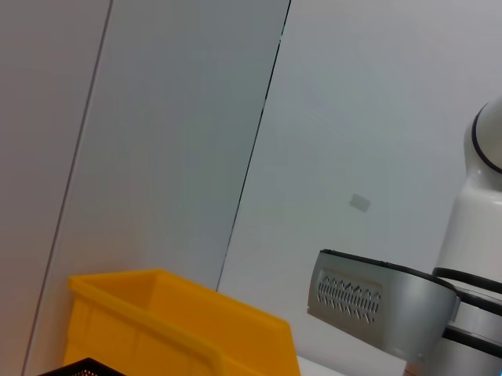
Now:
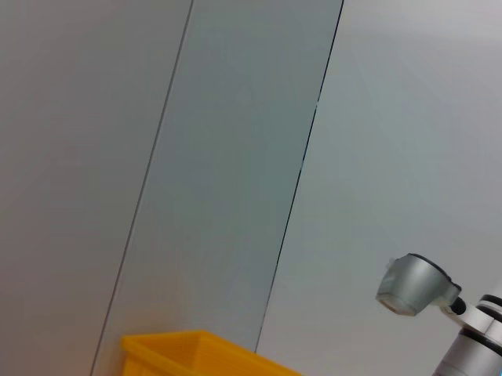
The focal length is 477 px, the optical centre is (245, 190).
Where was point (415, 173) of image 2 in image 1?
[382, 106]
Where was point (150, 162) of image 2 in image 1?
[92, 85]
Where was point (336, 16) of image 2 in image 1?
out of view
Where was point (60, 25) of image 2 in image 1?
out of view
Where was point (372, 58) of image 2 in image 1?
out of view
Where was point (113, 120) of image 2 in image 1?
[44, 32]
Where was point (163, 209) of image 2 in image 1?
[111, 140]
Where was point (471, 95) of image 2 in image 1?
[444, 23]
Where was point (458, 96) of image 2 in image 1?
[430, 23]
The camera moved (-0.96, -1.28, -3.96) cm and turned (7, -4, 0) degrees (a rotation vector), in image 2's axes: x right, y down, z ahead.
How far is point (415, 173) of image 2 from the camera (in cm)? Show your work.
Same point in image 1: (382, 106)
Lens distortion: small
With the camera's turn undone = (382, 106) rotated by (-7, 4, 0) degrees = (417, 164)
Parallax in y = 164 - 173 = -9 px, too small to triangulate
Depth: about 78.1 cm
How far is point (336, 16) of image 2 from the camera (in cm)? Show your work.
Same point in image 1: out of view, so can't triangulate
Depth: about 86.7 cm
